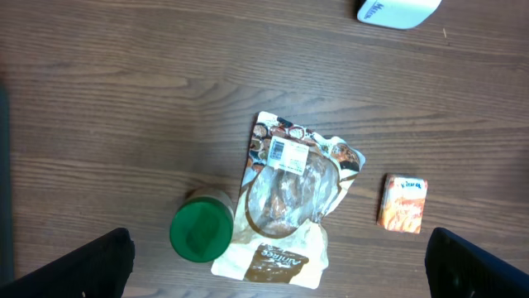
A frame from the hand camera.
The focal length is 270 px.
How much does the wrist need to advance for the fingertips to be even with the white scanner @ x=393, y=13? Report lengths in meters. 0.316
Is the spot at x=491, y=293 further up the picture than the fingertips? no
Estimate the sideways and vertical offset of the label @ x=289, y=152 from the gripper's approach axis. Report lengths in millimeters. right by 30, then down by 81
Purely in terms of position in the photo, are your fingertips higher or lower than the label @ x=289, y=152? lower
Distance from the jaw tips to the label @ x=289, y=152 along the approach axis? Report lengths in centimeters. 23.3
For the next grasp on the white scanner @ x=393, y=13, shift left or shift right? right
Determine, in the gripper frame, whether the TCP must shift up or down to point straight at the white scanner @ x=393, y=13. up
